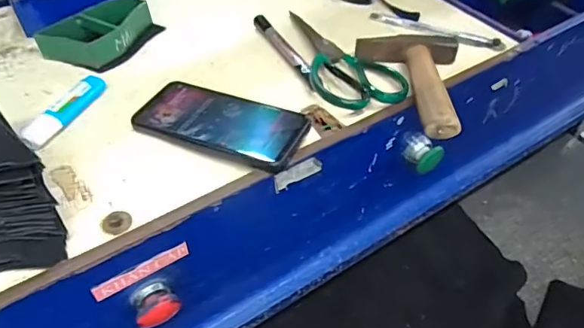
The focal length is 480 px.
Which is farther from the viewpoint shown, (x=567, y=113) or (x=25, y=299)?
(x=567, y=113)

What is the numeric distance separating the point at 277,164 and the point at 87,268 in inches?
6.63

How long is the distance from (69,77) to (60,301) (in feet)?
0.851

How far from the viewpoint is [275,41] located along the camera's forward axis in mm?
548

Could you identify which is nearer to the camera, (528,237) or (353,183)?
(353,183)

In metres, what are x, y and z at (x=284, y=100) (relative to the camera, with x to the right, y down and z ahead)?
(-0.008, -0.066, 0.494)

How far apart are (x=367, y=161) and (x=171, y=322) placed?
26.3 cm

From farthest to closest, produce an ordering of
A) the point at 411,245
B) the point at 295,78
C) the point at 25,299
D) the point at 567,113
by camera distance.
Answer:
1. the point at 567,113
2. the point at 411,245
3. the point at 295,78
4. the point at 25,299

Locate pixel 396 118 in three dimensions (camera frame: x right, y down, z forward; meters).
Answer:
(0.106, -0.046, 0.481)

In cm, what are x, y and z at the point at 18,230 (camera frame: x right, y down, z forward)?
(-19.8, 4.8, 34.7)

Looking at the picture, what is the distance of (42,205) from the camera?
34.3 centimetres

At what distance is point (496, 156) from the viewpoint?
0.692 metres

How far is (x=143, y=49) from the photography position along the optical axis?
54.6cm

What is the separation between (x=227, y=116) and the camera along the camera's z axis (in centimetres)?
45.4

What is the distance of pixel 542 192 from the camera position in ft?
2.582

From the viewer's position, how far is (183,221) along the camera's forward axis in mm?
386

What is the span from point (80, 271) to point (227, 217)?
122 millimetres

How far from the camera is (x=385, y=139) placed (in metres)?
0.497

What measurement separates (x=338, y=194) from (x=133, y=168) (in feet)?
0.709

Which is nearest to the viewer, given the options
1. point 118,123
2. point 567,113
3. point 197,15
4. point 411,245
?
point 118,123

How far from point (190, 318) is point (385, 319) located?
270 millimetres

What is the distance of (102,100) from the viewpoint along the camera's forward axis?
48.3 centimetres

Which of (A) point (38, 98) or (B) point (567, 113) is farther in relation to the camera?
(B) point (567, 113)
